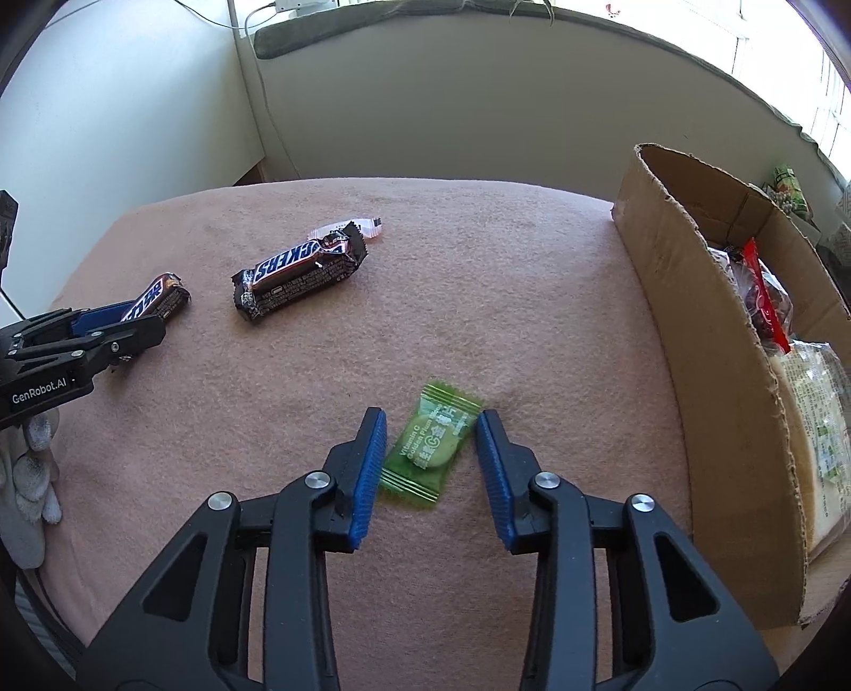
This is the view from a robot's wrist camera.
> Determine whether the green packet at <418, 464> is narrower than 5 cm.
yes
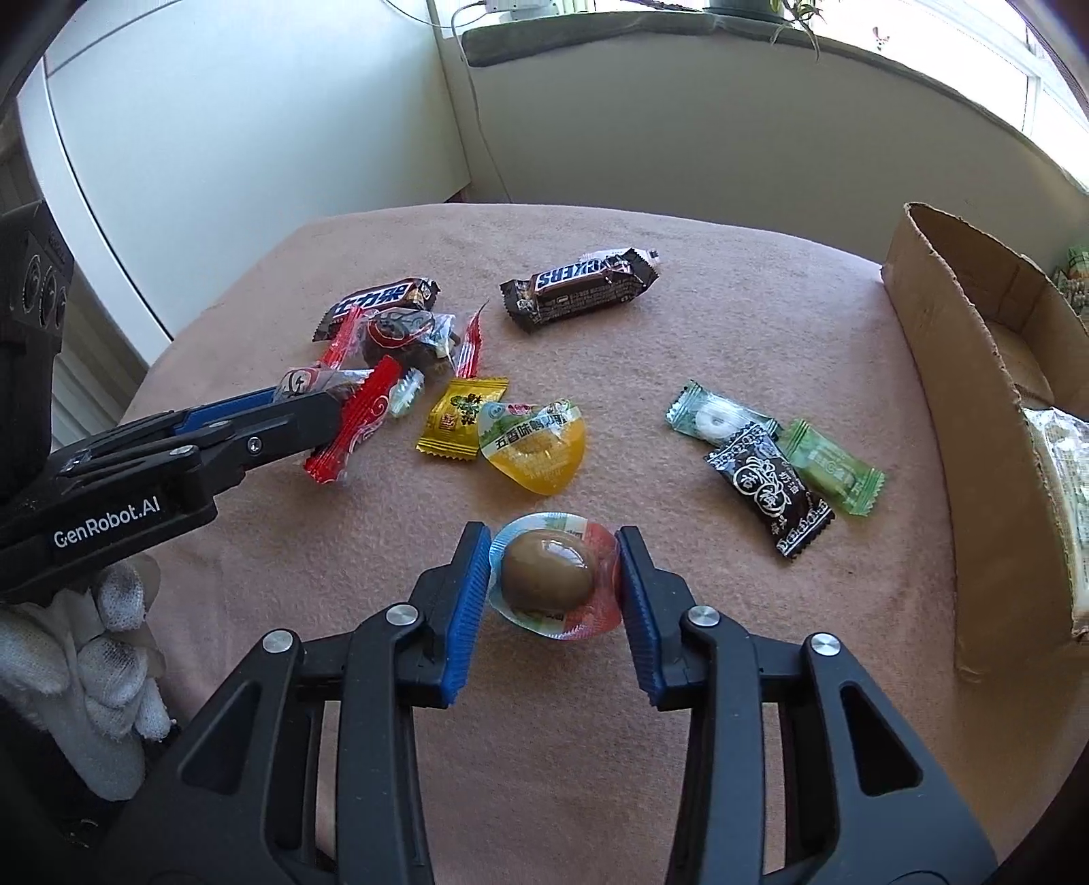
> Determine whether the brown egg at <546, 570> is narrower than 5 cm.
yes
